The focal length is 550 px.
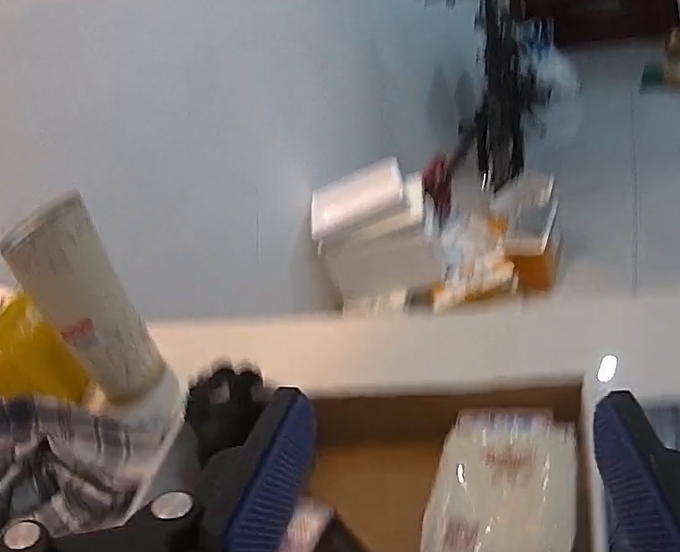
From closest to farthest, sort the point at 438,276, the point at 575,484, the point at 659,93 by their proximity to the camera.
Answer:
the point at 575,484 → the point at 438,276 → the point at 659,93

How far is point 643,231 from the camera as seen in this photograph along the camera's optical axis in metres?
1.551

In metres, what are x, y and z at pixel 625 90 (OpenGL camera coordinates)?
(1.506, 1.012, -2.548)

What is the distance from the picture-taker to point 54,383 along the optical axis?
448 mm

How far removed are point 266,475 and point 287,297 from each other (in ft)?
4.173

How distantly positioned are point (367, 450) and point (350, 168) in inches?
55.06

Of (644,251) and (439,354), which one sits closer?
(439,354)

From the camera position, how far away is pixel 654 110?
88.01 inches

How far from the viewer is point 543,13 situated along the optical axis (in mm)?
3304

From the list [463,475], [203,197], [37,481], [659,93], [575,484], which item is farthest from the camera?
[659,93]

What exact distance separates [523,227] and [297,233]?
617mm

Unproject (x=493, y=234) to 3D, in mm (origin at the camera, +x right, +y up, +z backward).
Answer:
(438, 118, -1525)

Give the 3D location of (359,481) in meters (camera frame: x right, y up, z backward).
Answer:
(0.007, -0.110, -0.281)

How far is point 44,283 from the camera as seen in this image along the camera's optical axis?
376 mm

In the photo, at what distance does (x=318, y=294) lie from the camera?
1469 mm

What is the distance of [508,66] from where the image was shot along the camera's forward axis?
2.075 metres

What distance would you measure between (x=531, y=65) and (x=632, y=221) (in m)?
1.119

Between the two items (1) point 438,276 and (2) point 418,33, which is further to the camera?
(2) point 418,33

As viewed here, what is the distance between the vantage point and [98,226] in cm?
90.2

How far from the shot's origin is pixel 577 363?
1.013 ft

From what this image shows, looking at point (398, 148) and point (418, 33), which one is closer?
point (398, 148)

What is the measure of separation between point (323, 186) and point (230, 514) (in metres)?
1.453

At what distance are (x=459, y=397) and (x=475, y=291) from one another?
1114 mm
